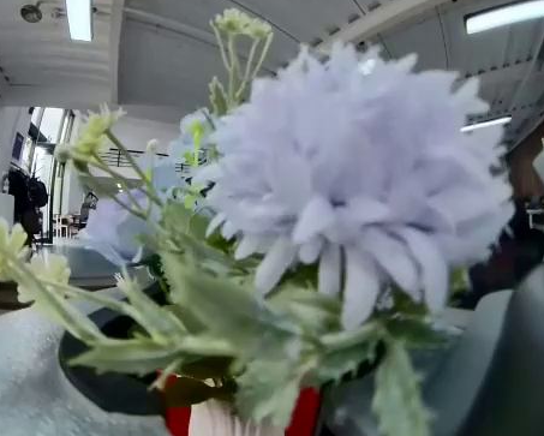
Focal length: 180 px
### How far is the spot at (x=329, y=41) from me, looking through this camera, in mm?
Approximately 1400 millimetres.

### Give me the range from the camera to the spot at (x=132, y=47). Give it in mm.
Roughly 1056 millimetres from the viewpoint.

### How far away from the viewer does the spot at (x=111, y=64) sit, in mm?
Roughly 1018 millimetres from the viewpoint.

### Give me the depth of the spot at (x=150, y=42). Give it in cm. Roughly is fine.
It's about 109 centimetres away.

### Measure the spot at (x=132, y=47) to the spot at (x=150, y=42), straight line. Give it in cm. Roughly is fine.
It's about 23 centimetres.

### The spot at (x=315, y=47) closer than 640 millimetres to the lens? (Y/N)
N

